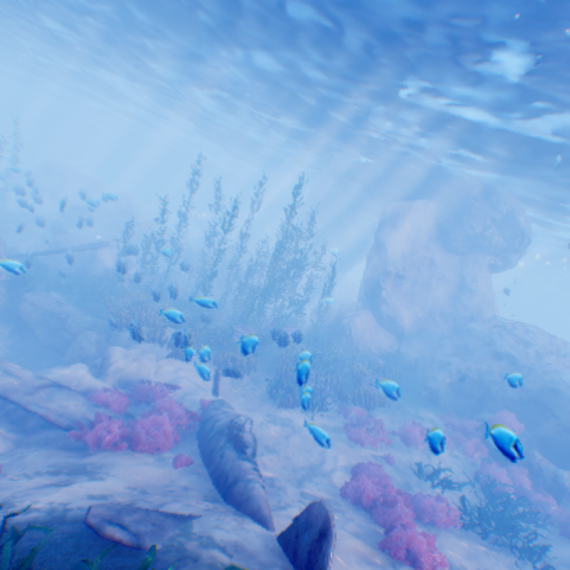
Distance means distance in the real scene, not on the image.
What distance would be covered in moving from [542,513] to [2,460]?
14850mm

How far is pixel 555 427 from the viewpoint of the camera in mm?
15982

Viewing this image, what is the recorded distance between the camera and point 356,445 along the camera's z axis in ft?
48.7

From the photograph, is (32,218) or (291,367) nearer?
(291,367)

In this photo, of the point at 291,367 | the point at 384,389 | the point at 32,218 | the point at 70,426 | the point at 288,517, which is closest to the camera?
the point at 288,517

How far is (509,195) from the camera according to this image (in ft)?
88.2

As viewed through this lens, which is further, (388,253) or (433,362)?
(388,253)

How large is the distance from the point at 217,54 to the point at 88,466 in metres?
19.3

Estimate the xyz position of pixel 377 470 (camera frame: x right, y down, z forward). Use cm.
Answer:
(287, 571, 1289)

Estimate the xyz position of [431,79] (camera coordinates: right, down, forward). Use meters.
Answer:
(5.24, -7.10, 15.76)

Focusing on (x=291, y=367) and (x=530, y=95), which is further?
(x=291, y=367)

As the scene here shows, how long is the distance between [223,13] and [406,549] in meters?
18.1

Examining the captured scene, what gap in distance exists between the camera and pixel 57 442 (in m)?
10.9

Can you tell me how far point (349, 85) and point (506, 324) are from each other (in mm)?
14641

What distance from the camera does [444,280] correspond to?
2631cm

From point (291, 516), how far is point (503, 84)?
14.0m

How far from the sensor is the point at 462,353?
21.8 metres

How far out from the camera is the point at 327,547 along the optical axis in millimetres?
5224

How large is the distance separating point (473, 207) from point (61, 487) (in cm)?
2548

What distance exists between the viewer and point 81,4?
22.8 metres

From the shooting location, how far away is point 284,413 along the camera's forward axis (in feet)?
52.8

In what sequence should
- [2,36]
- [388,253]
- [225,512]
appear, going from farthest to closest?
1. [2,36]
2. [388,253]
3. [225,512]

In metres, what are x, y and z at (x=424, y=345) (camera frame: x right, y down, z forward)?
(8.28, 3.61, 25.00)
